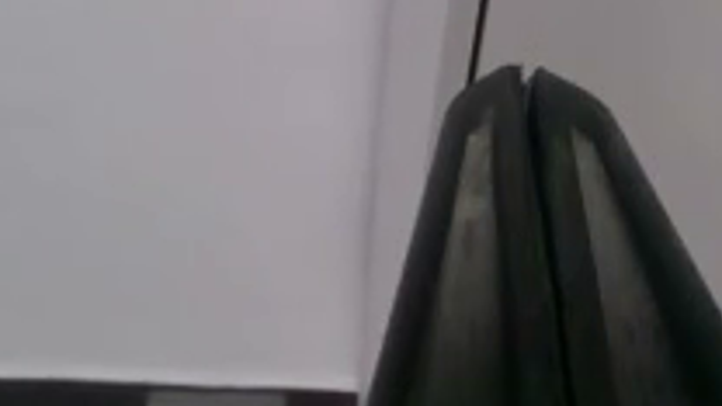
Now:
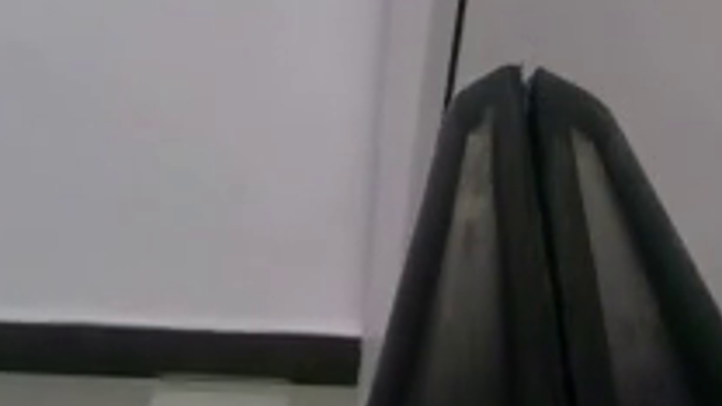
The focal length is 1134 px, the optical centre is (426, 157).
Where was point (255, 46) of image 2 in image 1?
[244, 108]
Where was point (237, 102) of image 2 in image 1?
[227, 163]
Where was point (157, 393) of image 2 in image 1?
out of view
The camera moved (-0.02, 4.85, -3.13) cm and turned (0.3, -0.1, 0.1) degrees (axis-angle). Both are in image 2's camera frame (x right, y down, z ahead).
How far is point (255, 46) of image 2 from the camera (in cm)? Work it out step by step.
Match in image 1: (244, 108)
Lens distortion: small
Corrected for the turn = (244, 108) rotated by (-0.3, 0.1, -0.1) degrees = (246, 114)
Shift in y = 114 − 46 = 68 px
Pixels from centre = 114 − 157 = -43 px
Depth = (focal length × move down − pixels from centre × move ahead) ÷ shift = (1134 × 4.85 − (-43) × (-3.13)) ÷ 68 = (5499.9 − 134.59) ÷ 68 = 5365.31 ÷ 68 = 78.9 cm
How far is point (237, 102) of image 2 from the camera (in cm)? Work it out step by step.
Match in image 1: (227, 163)
Lens distortion: small
Corrected for the turn = (227, 163) rotated by (-0.3, 0.1, -0.1) degrees = (229, 169)
Shift in y = 169 − 102 = 67 px
Pixels from centre = 169 − 157 = 12 px
Depth = (focal length × move down − pixels from centre × move ahead) ÷ shift = (1134 × 4.85 − 12 × (-3.13)) ÷ 67 = (5499.9 − (-37.56)) ÷ 67 = 5537.46 ÷ 67 = 82.6 cm
